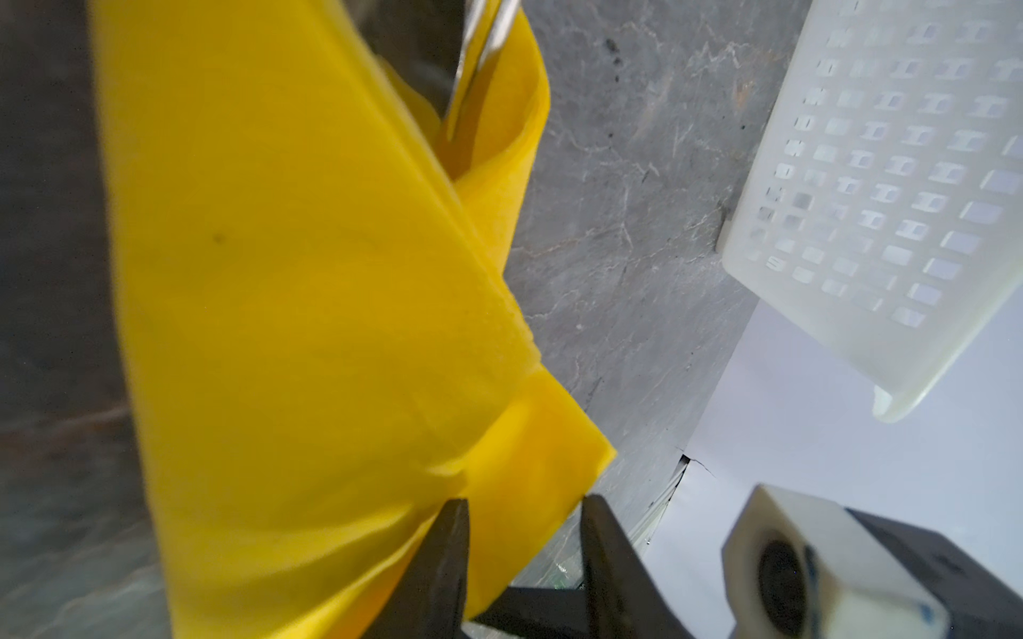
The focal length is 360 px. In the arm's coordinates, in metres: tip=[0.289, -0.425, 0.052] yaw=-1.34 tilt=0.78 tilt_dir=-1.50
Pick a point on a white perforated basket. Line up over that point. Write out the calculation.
White perforated basket: pixel (886, 182)
Going straight down, the gripper lands at: (491, 496)
Error right in the image: about 0.186 m
Error up in the image: about 0.055 m
Image right, in the arm's axes = (cos(yaw), sin(yaw)) = (cos(-1.34), sin(-1.34)) = (0.229, -0.973)
Image up, in the arm's axes = (-sin(yaw), cos(yaw)) = (0.973, 0.229)
Move = error right * image right + error up * image up = 0.186 * (0.229, -0.973) + 0.055 * (0.973, 0.229) = (0.096, -0.168) m
New position = tip + move = (0.289, -0.425) + (0.096, -0.168) = (0.385, -0.593) m
Distance to move = sqrt(0.096^2 + (-0.168)^2) = 0.193 m
Lined up to begin with (within 0.02 m)? 0.193 >= 0.02, so no
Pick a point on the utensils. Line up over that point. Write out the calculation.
Utensils: pixel (486, 47)
Going straight down, the gripper lands at: (491, 496)
Error right in the image: about 0.019 m
Error up in the image: about 0.096 m
Image right, in the arm's axes = (cos(yaw), sin(yaw)) = (cos(-1.34), sin(-1.34)) = (0.229, -0.973)
Image up, in the arm's axes = (-sin(yaw), cos(yaw)) = (0.973, 0.229)
Move = error right * image right + error up * image up = 0.019 * (0.229, -0.973) + 0.096 * (0.973, 0.229) = (0.098, 0.003) m
New position = tip + move = (0.289, -0.425) + (0.098, 0.003) = (0.387, -0.422) m
Distance to move = sqrt(0.098^2 + 0.003^2) = 0.098 m
Lined up to begin with (within 0.02 m)? 0.098 >= 0.02, so no
